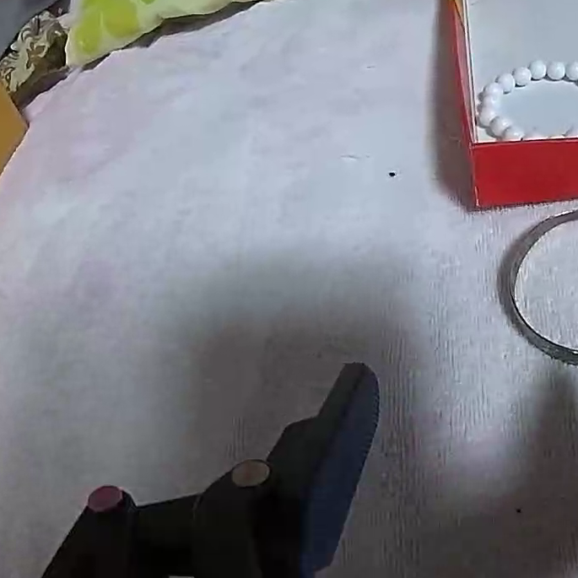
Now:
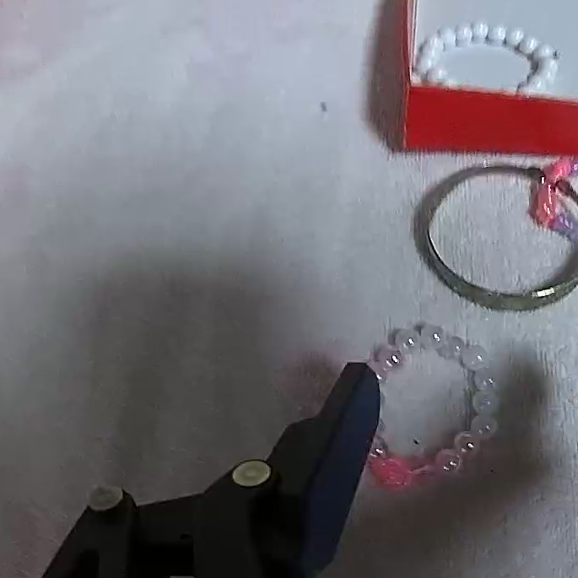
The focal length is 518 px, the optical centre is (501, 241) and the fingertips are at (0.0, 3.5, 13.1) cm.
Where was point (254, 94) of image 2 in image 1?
[322, 169]
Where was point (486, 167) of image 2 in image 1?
[564, 216]
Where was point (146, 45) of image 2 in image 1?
[209, 130]
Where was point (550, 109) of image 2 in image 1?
out of view
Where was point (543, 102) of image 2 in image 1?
out of view
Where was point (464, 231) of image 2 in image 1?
[549, 288]
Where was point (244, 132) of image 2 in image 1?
[317, 208]
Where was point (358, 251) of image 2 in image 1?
[445, 322]
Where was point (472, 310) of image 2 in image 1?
[565, 371]
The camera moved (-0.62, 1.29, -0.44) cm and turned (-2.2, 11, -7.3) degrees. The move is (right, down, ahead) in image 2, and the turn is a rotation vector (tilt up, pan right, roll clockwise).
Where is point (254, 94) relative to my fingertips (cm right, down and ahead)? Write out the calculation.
In image 1: (322, 169)
Lens distortion: too large to triangulate
Estimated depth ~ 21.2 cm
Right of the camera ~ -11.4 cm
Down from the camera ~ -6.7 cm
Offset = (right, down, depth) - fingertips = (-11.4, -6.7, 21.2) - (0.0, 3.5, 13.1) = (-11.4, -10.2, 8.1) cm
Between the fingers? no
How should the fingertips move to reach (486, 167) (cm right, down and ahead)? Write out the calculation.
In image 1: (564, 216)
Lens distortion: small
Corrected for the turn = (564, 216) rotated by (2.2, -11, 7.3) degrees = (468, 198)
Shift in y = 198 - 167 = 31 px
Pixels from centre = 198 - 241 = -43 px
Depth = (focal length * move down - pixels from centre * move ahead) / shift = (518 * 1.29 - (-43) * (-0.44)) / 31 = (668.22 - 18.92) / 31 = 649.3 / 31 = 20.9 cm
Right of the camera = (x - centre x) * depth / focal length = (486 - 501) * 20.9 / 518 = -0.6 cm
Down from the camera = (y - centre y) * depth / focal length = (167 - 241) * 20.9 / 518 = -3.0 cm
Offset = (right, down, depth) - fingertips = (-0.6, -3.0, 20.9) - (0.0, 3.5, 13.1) = (-0.6, -6.5, 7.8) cm
Between the fingers? no
